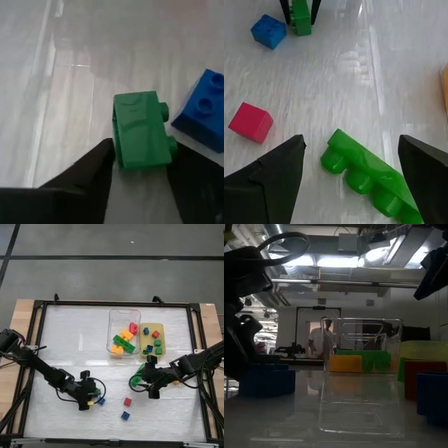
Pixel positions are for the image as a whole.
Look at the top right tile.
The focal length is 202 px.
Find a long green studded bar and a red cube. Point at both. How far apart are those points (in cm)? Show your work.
Long green studded bar: at (365, 174), depth ≈ 19.0 cm
Red cube: at (251, 122), depth ≈ 20.1 cm
Gap in the image plane ≈ 12.2 cm
Depth gap = 20.1 - 19.0 = 1.1 cm
Total distance = √(gap in the image plane² + depth gap²) = √(12.2² + 1.1²) = 12.2 cm
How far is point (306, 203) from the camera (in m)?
0.207
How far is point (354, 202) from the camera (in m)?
0.209
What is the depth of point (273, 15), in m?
0.289
